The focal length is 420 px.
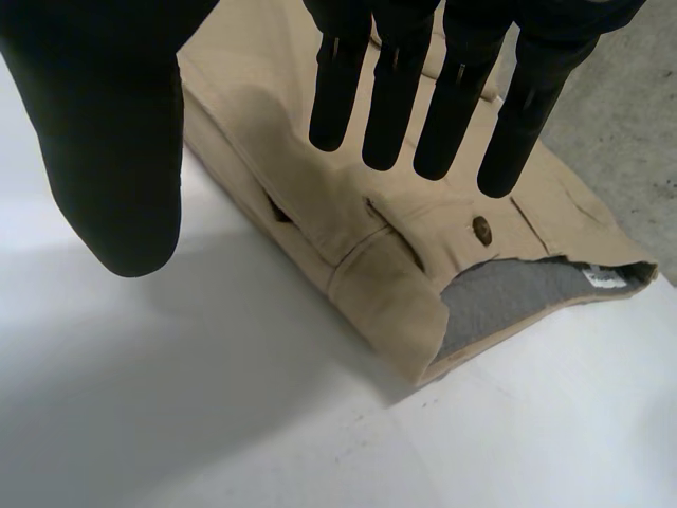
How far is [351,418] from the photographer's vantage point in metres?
0.143

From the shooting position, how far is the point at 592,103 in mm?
562

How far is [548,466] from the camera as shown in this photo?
0.182 metres

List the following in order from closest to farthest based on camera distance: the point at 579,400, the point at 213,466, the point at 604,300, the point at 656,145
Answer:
the point at 213,466, the point at 579,400, the point at 604,300, the point at 656,145

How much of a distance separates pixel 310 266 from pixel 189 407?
0.227 feet

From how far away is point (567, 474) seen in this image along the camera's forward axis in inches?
7.27

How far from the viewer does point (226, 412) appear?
4.82 inches

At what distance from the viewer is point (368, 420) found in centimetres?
14.6

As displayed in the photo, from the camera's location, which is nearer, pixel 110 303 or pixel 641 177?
pixel 110 303

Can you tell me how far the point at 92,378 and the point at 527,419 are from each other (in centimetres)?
18.0

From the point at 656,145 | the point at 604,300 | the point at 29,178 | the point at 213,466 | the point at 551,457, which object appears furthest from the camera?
the point at 656,145

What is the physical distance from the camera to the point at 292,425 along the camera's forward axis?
0.130 m

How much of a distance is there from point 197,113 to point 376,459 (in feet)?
0.498

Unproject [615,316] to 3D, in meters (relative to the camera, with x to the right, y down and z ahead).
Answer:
(0.224, 0.053, 0.330)

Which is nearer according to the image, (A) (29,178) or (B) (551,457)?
(A) (29,178)

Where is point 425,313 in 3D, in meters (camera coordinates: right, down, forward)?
(0.035, 0.024, 0.159)

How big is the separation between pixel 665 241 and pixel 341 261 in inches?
21.78

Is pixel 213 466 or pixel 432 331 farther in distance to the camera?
pixel 432 331

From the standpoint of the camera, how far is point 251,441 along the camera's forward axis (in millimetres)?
121

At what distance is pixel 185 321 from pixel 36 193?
6.4cm

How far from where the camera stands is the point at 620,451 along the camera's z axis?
218 millimetres

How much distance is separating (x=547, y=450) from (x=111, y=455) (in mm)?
179

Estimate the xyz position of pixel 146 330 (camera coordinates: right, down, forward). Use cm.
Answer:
(-5.6, 2.4, 12.4)
